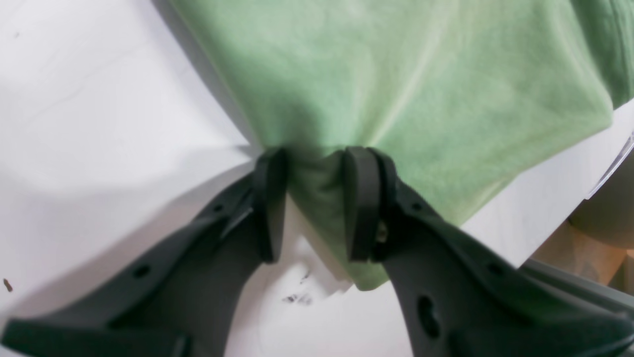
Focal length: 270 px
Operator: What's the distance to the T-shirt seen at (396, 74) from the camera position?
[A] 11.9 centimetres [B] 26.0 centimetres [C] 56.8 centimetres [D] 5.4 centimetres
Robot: A
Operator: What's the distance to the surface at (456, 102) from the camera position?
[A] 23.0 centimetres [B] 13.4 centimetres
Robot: B
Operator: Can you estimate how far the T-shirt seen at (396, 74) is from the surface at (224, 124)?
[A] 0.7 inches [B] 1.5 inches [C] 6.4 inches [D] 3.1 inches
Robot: D
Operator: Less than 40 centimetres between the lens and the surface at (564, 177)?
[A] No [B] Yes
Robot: B
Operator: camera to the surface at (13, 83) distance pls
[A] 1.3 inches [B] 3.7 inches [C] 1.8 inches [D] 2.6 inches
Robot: B
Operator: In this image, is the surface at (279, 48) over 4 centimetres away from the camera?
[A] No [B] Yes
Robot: B
